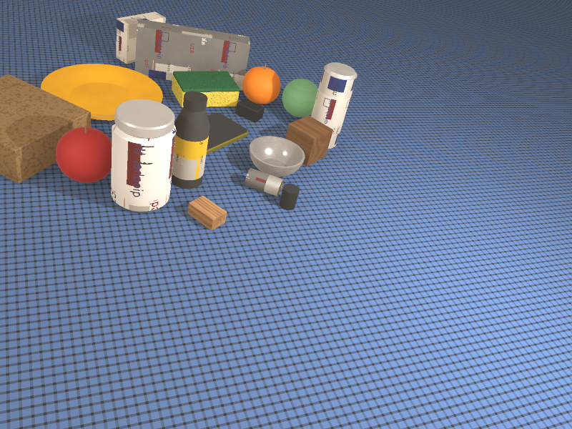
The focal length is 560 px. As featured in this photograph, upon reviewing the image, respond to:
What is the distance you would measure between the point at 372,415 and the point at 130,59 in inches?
30.23

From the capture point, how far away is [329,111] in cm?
88.6

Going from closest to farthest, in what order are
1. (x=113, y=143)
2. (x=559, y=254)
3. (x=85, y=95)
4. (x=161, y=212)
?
(x=113, y=143) → (x=161, y=212) → (x=559, y=254) → (x=85, y=95)

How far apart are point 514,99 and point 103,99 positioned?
35.30 inches

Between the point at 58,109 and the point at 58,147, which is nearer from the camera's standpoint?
the point at 58,147

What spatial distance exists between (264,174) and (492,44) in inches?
41.58

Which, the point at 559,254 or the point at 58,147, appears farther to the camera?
the point at 559,254

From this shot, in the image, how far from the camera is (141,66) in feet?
3.246

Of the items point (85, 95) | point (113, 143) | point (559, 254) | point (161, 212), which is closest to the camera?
point (113, 143)

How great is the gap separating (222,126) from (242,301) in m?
0.365

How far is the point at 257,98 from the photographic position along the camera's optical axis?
38.69 inches

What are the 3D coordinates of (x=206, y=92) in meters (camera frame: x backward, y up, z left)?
(-0.945, 0.204, 0.134)

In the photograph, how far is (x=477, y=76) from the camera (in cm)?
134.4

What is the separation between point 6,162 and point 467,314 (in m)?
0.604

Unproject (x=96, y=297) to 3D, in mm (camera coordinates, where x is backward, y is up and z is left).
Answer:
(-601, -89, 202)

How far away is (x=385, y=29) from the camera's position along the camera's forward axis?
57.95 inches

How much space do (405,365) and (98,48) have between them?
80.6cm

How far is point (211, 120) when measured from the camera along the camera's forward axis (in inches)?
36.16

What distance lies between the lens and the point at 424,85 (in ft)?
4.055

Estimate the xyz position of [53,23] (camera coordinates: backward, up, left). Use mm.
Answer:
(-1095, 370, 451)

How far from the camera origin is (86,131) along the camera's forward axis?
711 millimetres

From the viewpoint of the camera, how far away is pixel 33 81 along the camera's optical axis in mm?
915
